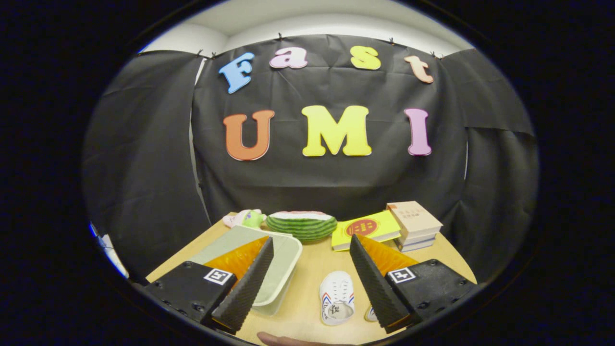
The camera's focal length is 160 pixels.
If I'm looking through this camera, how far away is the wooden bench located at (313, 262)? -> About 19.2 in.
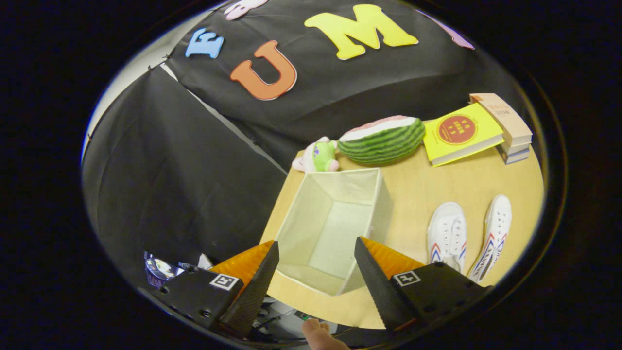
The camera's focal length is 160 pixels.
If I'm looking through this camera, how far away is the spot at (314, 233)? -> About 16.2 in.
